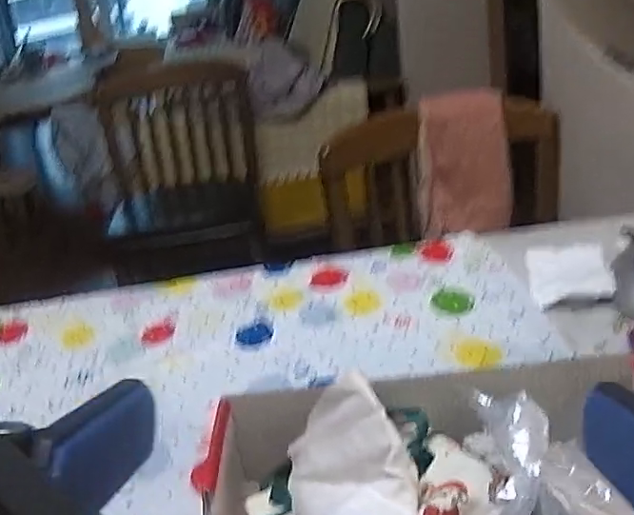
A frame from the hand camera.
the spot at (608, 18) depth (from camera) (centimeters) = 48.7
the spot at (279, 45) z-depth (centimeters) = 233.3
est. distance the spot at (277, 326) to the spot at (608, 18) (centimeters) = 43.6
